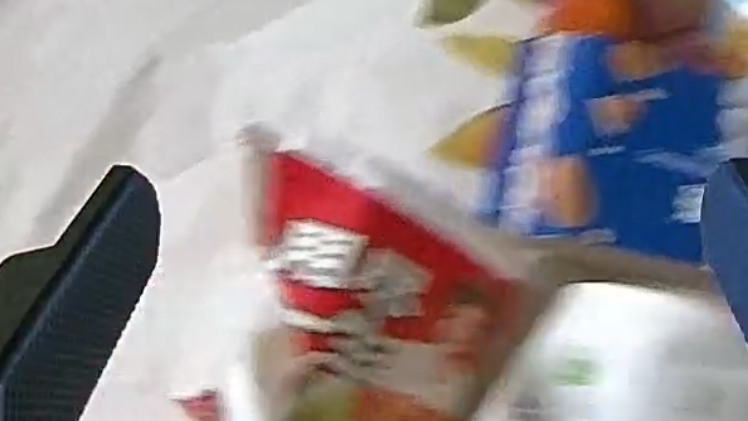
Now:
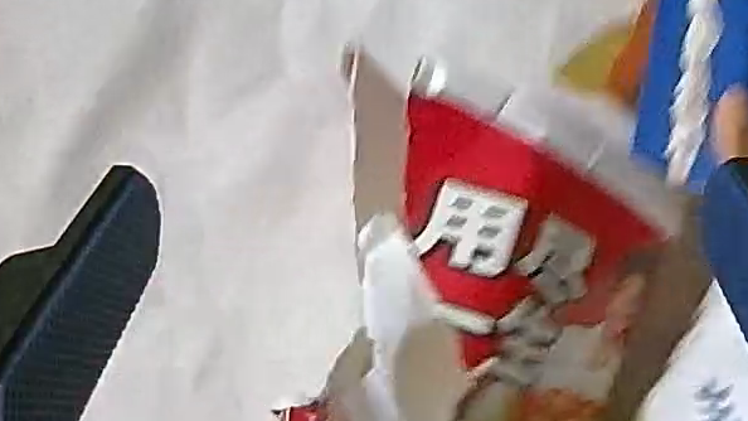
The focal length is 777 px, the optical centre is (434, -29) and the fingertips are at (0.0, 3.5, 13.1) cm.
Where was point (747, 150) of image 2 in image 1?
[581, 206]
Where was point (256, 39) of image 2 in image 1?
[194, 126]
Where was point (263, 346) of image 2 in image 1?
[191, 366]
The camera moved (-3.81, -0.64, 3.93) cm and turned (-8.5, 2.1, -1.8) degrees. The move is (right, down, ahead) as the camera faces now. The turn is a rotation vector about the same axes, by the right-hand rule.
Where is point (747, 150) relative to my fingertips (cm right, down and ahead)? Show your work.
Same point in image 1: (581, 206)
Lens distortion: too large to triangulate
Depth ≈ 14.6 cm
Right of the camera ≈ 6.4 cm
Down from the camera ≈ 3.6 cm
From the fingertips = (right, down, depth) - fingertips = (6.4, 3.6, 14.6) - (0.0, 3.5, 13.1) = (6.4, 0.1, 1.5) cm
Is that point where the fingertips would close? no
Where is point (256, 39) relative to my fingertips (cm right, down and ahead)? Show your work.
Same point in image 1: (194, 126)
Lens distortion: too large to triangulate
Depth ≈ 18.8 cm
Right of the camera = (x - centre x) * depth / focal length = (256 - 434) * 18.8 / 777 = -4.3 cm
Down from the camera = (y - centre y) * depth / focal length = (39 - (-29)) * 18.8 / 777 = 1.6 cm
From the fingertips = (right, down, depth) - fingertips = (-4.3, 1.6, 18.8) - (0.0, 3.5, 13.1) = (-4.3, -1.9, 5.7) cm
Is that point where the fingertips would close? no
